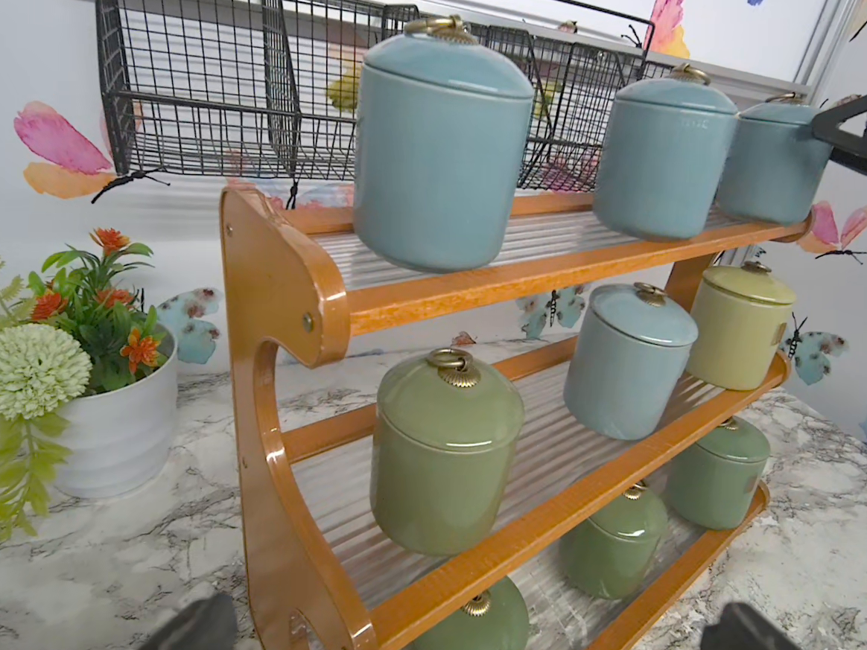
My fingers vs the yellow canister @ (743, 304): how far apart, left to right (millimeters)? right 234 millimeters
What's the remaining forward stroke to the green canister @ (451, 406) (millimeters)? 135 millimeters
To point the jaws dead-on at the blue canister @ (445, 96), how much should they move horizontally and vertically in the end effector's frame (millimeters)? left 7 millimeters, up 78 millimeters
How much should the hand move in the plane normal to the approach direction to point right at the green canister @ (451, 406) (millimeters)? left 7 millimeters, down 47 millimeters
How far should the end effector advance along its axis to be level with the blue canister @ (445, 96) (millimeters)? 144 millimeters
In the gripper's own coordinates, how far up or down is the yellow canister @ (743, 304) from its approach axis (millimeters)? down 80 millimeters
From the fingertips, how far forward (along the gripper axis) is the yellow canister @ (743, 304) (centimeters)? 32.4 centimeters
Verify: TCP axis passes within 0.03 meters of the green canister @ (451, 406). nope
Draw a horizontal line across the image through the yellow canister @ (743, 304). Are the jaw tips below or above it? below
